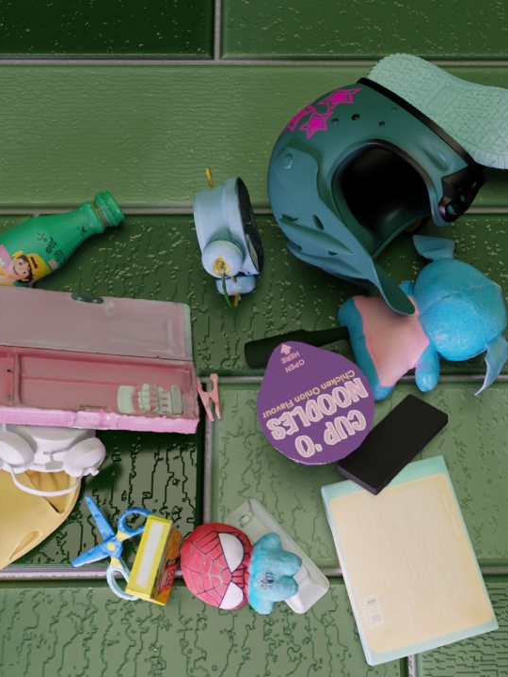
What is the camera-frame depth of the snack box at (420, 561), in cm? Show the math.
Edges: (408, 464), (457, 642)
True size across the line of sight ≈ 20.1 cm
Size in pixels = √((457 − 408)² + (642 − 464)²) = 185 px
Focal length ≈ 860 px
Distance = focal length × true size / size in pixels = 860 × 20.1 / 185 = 93.4 cm
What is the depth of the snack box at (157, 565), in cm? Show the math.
Edges: (168, 519), (143, 600)
True size across the line of sight ≈ 8.6 cm
Size in pixels = √((168 − 143)² + (600 − 519)²) = 85 px
Distance = focal length × true size / size in pixels = 860 × 8.6 / 85 = 87.0 cm
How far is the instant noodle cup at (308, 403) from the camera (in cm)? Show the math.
Edges: (312, 345), (312, 466)
True size across the line of sight ≈ 13.2 cm
Size in pixels = 466 − 345 = 121 px
Distance = focal length × true size / size in pixels = 860 × 13.2 / 121 = 93.8 cm
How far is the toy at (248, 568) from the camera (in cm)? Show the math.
Edges: (180, 564), (301, 564)
True size across the line of sight ≈ 12.9 cm
Size in pixels = 301 − 180 = 121 px
Distance = focal length × true size / size in pixels = 860 × 12.9 / 121 = 91.7 cm
